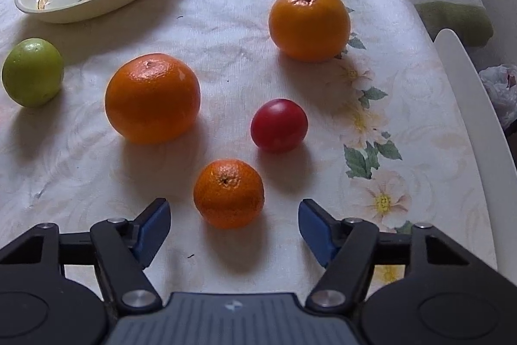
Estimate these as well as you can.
In the horizontal range covered by the small red fruit at pixel 279,123 and the green apple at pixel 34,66, is the small red fruit at pixel 279,123 at the right or left end?

right

If a laser pointer's dot moved from the orange at pixel 308,19 to the green apple on a screen displaying this picture, would it travel left or right?

left

Which side of the photo, bottom or top, should a crop start from so that the small red fruit at pixel 279,123 disappears before the green apple?

bottom

Calling sorted(objects, key=lambda o: o.y) on pixel coordinates with y pointing down, which is first, the green apple or the small red fruit at pixel 279,123?

the green apple

